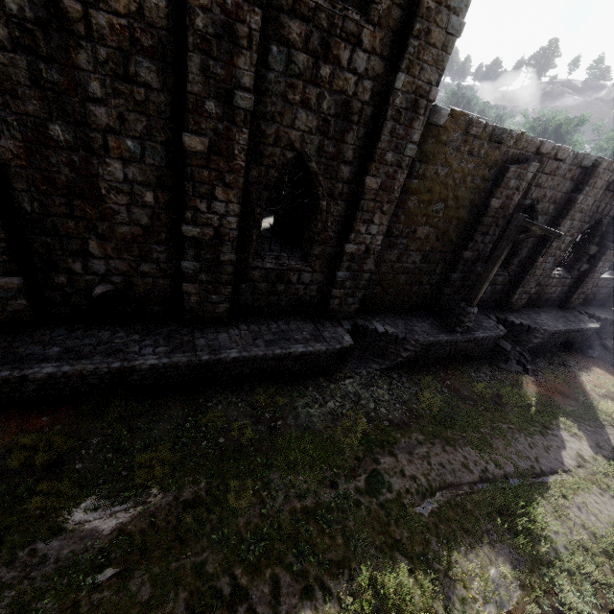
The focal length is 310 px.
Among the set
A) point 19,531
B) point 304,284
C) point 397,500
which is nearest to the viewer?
point 19,531

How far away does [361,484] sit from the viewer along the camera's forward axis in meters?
7.27

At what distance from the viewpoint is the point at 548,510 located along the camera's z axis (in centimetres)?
799

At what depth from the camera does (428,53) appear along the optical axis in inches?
286

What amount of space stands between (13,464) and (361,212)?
969 centimetres

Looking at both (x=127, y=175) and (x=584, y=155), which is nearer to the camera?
(x=127, y=175)

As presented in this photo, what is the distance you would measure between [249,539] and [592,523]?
8.87 m

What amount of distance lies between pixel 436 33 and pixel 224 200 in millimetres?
6238

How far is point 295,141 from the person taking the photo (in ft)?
24.7

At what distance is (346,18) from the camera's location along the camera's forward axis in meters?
6.56

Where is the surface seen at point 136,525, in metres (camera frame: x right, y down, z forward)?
(-3.06, 3.92, 5.52)

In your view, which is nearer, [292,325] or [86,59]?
[86,59]

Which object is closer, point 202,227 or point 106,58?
point 106,58

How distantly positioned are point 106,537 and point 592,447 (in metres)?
14.2

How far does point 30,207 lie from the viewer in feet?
21.3

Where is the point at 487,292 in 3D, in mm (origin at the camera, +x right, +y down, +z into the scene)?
(8440, -694, 14328)

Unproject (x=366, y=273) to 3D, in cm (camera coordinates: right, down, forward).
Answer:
(202, -113, 1049)

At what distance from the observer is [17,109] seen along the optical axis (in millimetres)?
5605

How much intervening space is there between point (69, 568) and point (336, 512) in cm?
473

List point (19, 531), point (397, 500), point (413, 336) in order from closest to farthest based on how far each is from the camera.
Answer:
1. point (19, 531)
2. point (397, 500)
3. point (413, 336)

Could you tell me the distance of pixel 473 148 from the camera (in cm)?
960

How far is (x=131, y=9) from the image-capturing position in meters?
5.38

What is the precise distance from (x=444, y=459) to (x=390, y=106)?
9.40 metres
